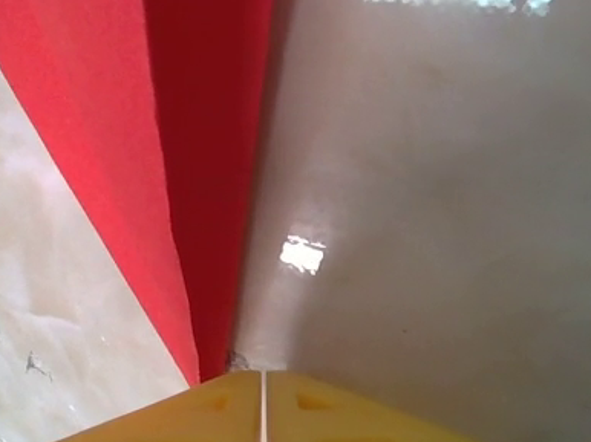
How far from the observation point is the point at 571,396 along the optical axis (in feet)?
0.251

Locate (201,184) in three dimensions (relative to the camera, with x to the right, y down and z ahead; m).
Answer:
(-0.012, -0.005, 0.079)

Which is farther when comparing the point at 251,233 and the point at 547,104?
the point at 251,233

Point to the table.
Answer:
(507, 227)

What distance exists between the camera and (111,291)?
11.2 centimetres

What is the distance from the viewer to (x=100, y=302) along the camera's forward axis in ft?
0.377

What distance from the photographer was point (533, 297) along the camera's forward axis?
0.245ft

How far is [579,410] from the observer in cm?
7.7

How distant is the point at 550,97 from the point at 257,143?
0.039 meters

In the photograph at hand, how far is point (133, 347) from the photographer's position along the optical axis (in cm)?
11.4

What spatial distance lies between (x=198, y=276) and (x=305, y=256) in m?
0.016

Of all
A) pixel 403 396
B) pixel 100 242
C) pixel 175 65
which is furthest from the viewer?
pixel 100 242

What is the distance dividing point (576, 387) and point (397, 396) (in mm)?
24

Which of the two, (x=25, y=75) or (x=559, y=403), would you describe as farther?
(x=25, y=75)

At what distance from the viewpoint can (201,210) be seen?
81mm

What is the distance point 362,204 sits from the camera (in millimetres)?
82

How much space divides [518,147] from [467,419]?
3.8 cm

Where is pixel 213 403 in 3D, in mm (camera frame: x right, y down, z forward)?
(-11, 24, 81)
